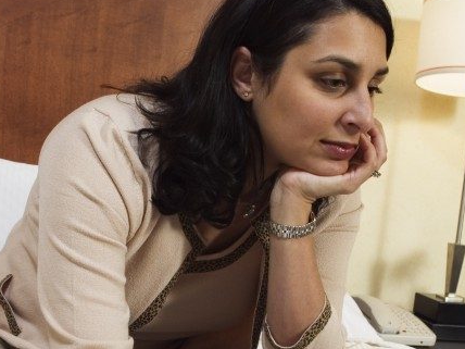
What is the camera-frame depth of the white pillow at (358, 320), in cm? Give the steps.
Opposite edges: (345, 296), (379, 343)
Actual size across the view ≈ 13.7 cm
Size in the image = sqrt((379 - 345)^2 + (343 - 296)^2) = 58 px
Focal length ≈ 820 px
Depth = focal length * actual size / size in the image = 820 * 13.7 / 58 = 193.7 cm
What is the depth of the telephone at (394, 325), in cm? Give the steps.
Opposite edges: (355, 302), (435, 335)
Actual size across the view ≈ 23.0 cm
Size in the image = sqrt((435 - 355)^2 + (335 - 302)^2) = 87 px
Depth = focal length * actual size / size in the image = 820 * 23.0 / 87 = 216.8 cm
